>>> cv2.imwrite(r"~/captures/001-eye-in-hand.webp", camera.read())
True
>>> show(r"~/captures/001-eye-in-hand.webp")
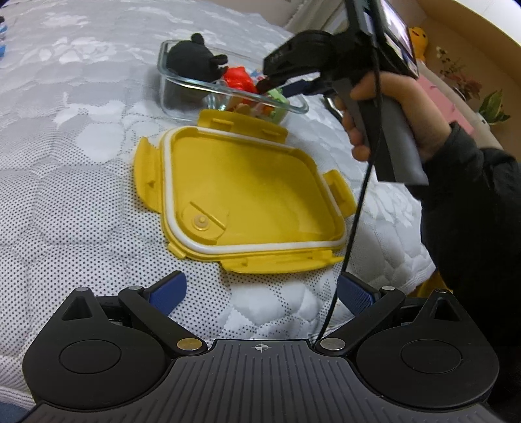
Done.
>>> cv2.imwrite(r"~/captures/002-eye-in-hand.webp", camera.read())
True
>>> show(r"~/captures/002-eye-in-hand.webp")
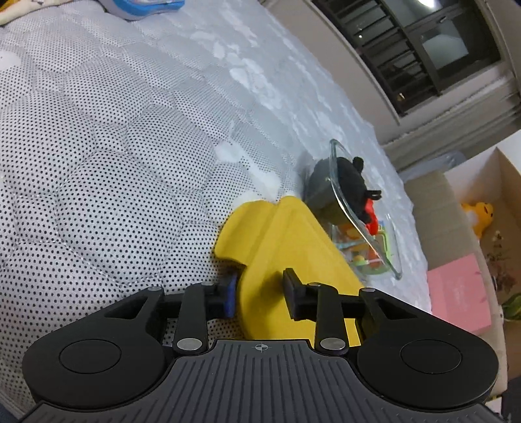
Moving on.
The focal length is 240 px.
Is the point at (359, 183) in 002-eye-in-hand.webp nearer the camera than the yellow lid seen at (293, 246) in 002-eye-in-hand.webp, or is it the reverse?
yellow lid seen at (293, 246) in 002-eye-in-hand.webp

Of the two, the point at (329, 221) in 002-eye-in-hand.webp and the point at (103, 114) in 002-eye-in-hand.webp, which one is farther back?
point at (329, 221) in 002-eye-in-hand.webp

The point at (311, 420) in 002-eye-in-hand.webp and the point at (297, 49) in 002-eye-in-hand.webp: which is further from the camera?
point at (297, 49) in 002-eye-in-hand.webp

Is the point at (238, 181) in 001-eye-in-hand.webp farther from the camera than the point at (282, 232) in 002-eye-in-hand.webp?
yes

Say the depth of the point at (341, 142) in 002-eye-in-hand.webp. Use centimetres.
54.8

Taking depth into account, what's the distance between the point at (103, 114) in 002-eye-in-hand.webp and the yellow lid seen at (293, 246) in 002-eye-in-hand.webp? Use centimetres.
16.5

